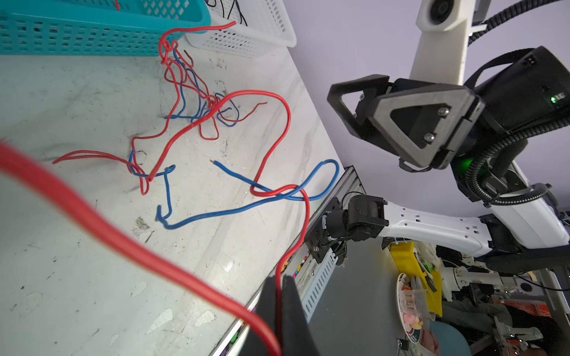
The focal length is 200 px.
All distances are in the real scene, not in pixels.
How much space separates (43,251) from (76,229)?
0.028 metres

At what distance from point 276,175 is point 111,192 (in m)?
0.293

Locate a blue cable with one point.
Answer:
(234, 211)

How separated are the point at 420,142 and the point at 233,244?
291 mm

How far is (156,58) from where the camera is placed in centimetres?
33.2

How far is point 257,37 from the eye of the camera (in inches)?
14.65

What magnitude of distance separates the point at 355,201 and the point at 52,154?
0.493 metres

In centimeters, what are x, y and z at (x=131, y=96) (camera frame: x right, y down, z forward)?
(-21.4, -10.6, 28.9)

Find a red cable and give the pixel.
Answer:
(275, 146)

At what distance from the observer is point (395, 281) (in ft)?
2.449

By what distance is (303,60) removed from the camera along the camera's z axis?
2.335ft

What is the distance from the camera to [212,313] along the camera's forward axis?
0.286m

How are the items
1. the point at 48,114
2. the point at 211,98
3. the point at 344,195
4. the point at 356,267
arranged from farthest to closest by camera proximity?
the point at 344,195 → the point at 356,267 → the point at 211,98 → the point at 48,114

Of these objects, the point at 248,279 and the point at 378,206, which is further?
the point at 378,206

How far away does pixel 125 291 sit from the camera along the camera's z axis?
0.229m

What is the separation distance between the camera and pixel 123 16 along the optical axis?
20.4cm

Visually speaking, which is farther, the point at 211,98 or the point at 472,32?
the point at 211,98

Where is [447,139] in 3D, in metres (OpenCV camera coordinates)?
(0.150, -0.030, 0.179)

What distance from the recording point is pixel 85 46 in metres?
0.238
